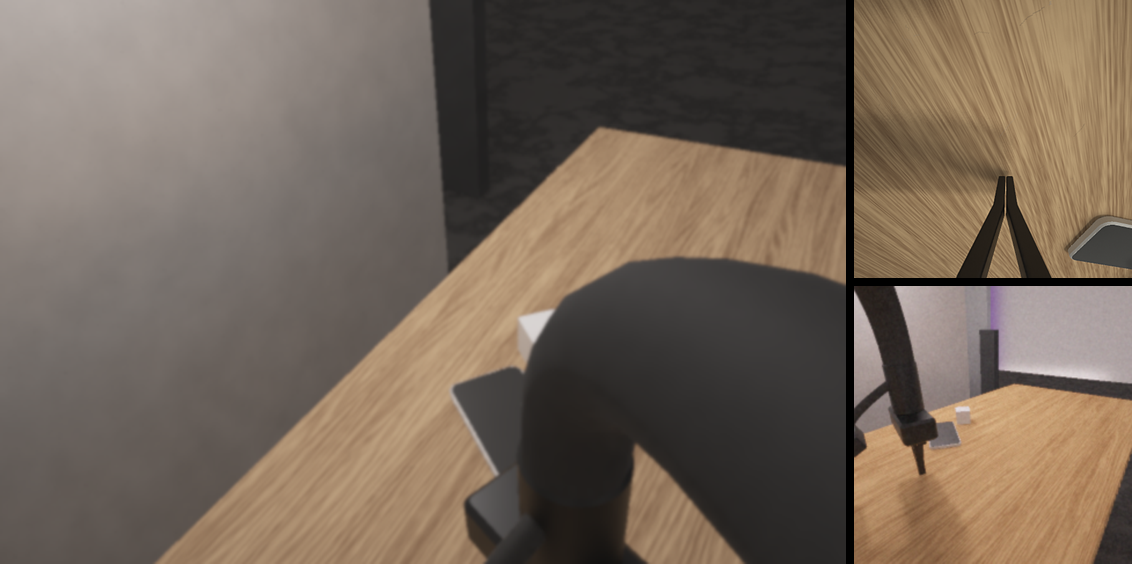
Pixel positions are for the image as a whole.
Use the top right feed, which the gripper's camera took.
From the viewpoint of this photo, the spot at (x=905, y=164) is 11.9 cm away.
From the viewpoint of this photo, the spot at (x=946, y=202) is 13.7 cm away.
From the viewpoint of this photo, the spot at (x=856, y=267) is 22.2 cm away.
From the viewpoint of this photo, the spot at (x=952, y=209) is 14.2 cm away.
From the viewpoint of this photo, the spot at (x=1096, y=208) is 12.5 cm away.
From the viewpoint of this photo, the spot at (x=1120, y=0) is 6.0 cm away.
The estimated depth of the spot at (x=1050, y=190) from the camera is 11.9 cm.
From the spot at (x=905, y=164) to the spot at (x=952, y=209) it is 5.8 cm.
